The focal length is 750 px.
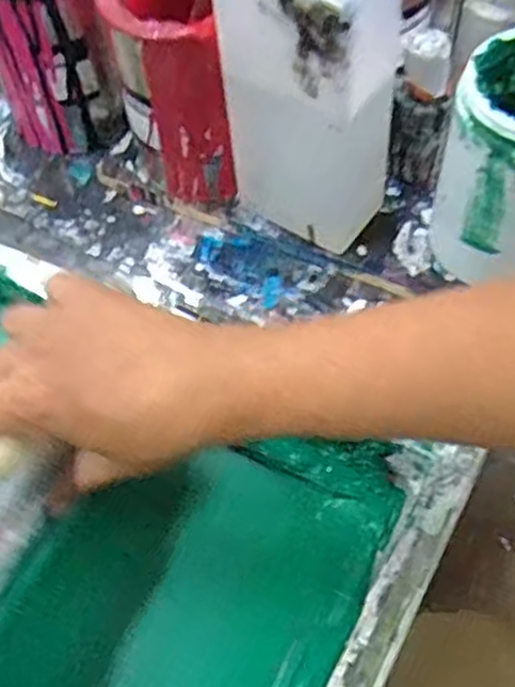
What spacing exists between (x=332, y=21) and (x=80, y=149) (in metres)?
0.313

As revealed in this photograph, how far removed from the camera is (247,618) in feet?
1.373

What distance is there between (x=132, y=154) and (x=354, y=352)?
0.355 metres

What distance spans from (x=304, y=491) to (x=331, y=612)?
2.98 inches

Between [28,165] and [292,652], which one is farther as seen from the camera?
[28,165]

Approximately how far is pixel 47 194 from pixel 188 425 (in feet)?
1.152

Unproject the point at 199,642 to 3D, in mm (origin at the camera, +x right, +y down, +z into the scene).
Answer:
(-33, 170, 413)

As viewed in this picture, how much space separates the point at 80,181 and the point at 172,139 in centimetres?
12.5

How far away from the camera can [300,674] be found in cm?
39.7

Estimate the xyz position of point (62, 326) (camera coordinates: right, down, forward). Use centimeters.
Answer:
(-9.4, -0.7, 36.6)

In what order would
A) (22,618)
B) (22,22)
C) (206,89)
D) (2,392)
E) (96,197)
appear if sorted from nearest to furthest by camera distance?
(2,392), (22,618), (206,89), (22,22), (96,197)

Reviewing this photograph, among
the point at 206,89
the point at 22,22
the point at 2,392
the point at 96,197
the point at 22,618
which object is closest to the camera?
the point at 2,392

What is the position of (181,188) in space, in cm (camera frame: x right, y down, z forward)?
(-5.7, -11.8, 58.3)

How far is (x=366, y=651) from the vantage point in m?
0.371

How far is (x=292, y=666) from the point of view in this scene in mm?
401

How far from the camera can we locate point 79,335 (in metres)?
0.359

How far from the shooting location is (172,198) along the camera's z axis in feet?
1.966

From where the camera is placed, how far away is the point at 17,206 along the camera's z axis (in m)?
0.619

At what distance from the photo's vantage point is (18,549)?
1.309 feet

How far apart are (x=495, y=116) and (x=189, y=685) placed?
0.358 metres

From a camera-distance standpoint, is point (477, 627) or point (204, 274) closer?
point (204, 274)

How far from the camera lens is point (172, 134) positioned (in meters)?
0.537

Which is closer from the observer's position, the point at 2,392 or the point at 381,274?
the point at 2,392
